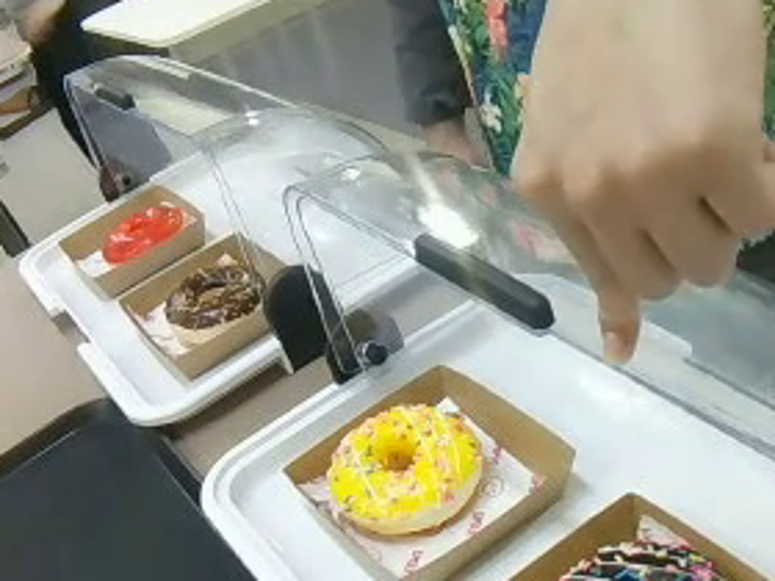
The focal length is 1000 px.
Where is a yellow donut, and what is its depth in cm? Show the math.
Pixel: (405, 468)
Edges: (330, 471), (480, 471)
Apparent span = 480 − 330 = 150 px
True span ≈ 9.3 cm
Distance = focal length × true span ÷ apparent span = 1000 × 9.3 ÷ 150 = 62.0 cm
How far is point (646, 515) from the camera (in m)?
0.533
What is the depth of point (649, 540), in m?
0.500
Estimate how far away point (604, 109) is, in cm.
29.1
